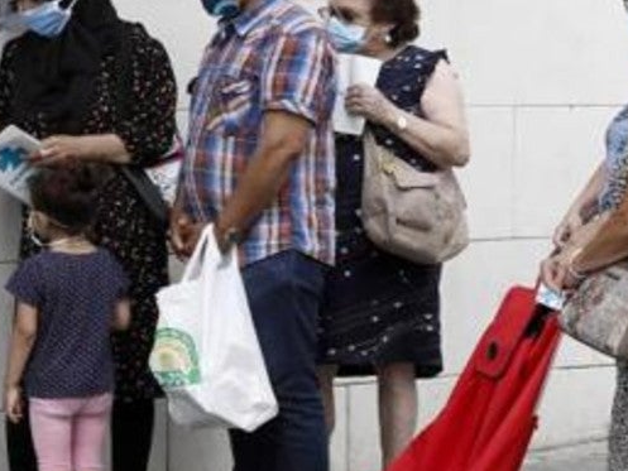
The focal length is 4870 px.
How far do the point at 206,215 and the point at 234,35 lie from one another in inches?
21.0

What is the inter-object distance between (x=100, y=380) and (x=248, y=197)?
2.68ft

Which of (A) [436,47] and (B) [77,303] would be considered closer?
(B) [77,303]

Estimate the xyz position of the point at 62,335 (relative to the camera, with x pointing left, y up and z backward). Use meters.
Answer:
(0.73, -0.29, -14.21)

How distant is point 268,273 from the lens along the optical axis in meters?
14.1

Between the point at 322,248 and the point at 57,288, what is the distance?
784mm

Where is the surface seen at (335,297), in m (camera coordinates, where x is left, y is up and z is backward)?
(-0.07, -0.19, -14.95)

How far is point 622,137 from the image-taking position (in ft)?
44.3

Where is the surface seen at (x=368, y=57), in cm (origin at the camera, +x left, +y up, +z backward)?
(-17, 55, -1503)

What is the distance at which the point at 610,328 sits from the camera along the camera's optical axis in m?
11.7

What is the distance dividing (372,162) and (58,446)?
1395mm

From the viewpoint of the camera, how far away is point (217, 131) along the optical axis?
14.2 metres

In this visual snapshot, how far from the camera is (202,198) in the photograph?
14280mm

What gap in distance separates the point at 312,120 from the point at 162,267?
1.34 meters

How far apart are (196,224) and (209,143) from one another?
0.25 meters

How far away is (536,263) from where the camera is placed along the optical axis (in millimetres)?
17412

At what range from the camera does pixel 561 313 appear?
12.2 metres

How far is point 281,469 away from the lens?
562 inches

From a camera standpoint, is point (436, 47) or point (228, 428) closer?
point (228, 428)

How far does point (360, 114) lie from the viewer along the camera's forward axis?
48.2ft
